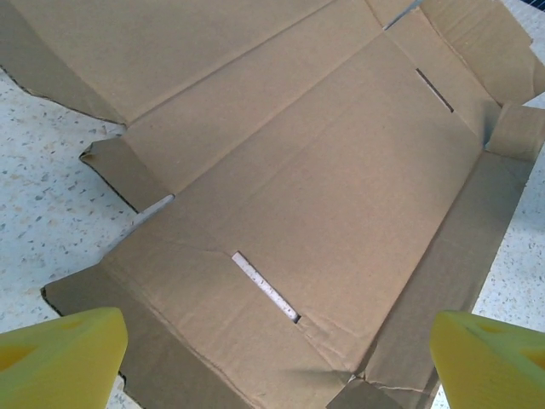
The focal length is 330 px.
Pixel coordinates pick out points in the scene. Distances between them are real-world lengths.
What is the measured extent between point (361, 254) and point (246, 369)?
0.114 meters

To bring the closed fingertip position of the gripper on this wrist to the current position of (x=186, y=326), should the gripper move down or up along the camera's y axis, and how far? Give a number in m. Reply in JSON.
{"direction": "down", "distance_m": 0.034}

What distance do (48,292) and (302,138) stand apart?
0.189 metres

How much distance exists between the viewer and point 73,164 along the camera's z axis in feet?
0.611

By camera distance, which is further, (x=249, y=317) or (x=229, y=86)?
(x=229, y=86)

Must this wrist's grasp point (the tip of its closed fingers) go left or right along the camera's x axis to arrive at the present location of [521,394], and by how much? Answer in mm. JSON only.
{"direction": "right", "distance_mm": 44}

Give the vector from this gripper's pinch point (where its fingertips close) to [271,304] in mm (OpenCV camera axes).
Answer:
(-2, 29, 114)

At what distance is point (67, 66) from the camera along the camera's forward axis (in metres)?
0.200

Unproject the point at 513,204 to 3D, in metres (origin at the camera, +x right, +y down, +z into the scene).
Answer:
(0.224, 0.001, 0.305)

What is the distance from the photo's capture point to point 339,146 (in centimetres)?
26.8

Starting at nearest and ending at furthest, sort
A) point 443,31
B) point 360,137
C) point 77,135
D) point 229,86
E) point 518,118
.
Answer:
point 77,135, point 229,86, point 360,137, point 518,118, point 443,31

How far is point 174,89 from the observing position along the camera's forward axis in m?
0.224

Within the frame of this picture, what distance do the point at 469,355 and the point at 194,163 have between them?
0.180 m

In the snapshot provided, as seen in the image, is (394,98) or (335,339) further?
(394,98)

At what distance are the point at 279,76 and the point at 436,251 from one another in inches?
7.60

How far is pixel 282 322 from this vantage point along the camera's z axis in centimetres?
20.7

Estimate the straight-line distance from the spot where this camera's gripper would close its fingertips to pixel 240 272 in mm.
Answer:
115

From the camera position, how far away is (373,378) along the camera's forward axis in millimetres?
219

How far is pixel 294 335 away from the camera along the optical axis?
20.7 cm

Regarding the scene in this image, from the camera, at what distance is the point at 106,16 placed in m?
0.220

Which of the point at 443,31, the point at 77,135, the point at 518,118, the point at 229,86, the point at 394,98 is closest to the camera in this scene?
the point at 77,135

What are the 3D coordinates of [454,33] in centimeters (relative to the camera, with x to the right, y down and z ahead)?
(20.3, -19.0, 36.6)

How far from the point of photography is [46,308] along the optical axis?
0.162 meters

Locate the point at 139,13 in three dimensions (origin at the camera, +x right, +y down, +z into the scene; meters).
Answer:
(-0.094, -0.134, 0.231)

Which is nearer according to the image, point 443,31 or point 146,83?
point 146,83

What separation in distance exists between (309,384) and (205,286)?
0.289 feet

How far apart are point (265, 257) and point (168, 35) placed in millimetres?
171
